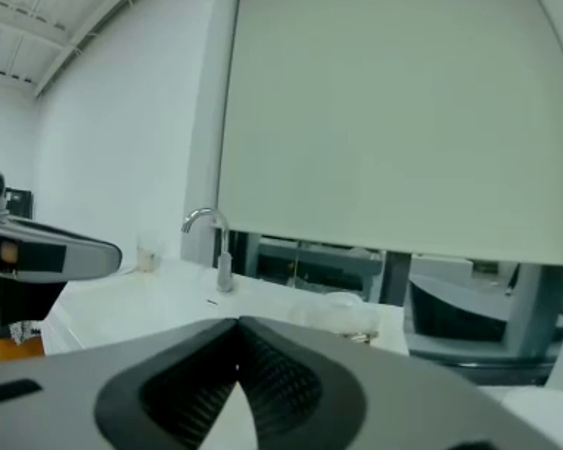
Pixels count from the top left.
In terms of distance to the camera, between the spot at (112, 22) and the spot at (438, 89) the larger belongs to the spot at (112, 22).
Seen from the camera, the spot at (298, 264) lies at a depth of 143 cm.
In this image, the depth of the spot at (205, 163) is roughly 88 cm.
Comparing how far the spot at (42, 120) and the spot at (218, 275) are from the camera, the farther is the spot at (42, 120).
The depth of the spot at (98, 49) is 116 cm.
